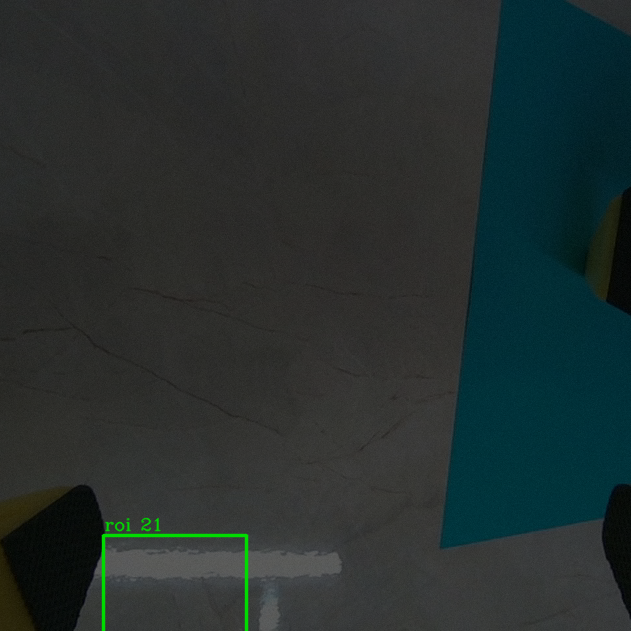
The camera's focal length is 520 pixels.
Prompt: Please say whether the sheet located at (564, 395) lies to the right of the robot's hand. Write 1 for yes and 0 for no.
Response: 1

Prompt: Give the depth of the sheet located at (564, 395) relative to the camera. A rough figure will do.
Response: roughly 8 in

